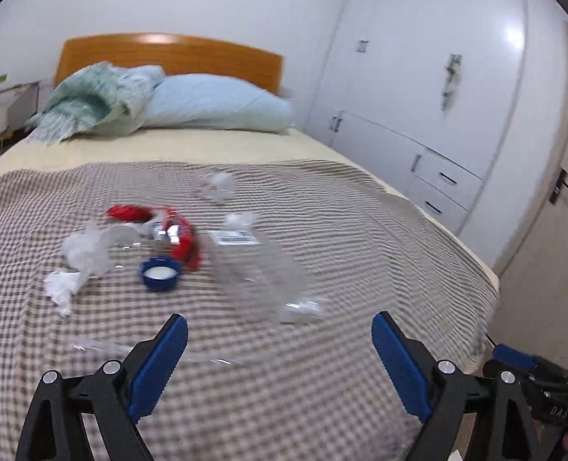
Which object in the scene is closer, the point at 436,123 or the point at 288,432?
the point at 288,432

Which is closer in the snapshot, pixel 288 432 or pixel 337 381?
pixel 288 432

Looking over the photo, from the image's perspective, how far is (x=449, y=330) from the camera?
1.159ft

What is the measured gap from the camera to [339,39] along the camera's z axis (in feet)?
5.737

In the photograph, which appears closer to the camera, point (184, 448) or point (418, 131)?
point (184, 448)

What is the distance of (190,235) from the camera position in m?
0.320

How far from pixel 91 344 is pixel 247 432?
0.170m

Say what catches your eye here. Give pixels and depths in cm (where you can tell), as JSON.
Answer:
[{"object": "clear plastic bottle", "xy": [257, 269]}, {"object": "checked bedspread", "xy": [362, 228], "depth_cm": 59.3}, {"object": "crumpled tissue", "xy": [61, 286]}, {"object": "red wrapper", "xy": [183, 235], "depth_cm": 31.0}, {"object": "blue cap", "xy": [160, 274], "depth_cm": 27.2}]

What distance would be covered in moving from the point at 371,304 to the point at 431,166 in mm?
1289

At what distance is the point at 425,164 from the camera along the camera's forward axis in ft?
4.306

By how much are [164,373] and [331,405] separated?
197 millimetres

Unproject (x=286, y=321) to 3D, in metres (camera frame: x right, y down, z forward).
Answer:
(0.003, 0.109, 0.285)

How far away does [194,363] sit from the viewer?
0.200 m

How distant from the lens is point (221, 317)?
0.863 ft

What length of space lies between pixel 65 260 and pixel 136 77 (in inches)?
35.85

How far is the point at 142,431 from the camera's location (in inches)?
4.95

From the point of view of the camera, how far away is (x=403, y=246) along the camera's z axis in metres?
0.576

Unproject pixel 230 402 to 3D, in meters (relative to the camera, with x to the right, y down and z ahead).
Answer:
(-0.046, 0.151, 0.178)
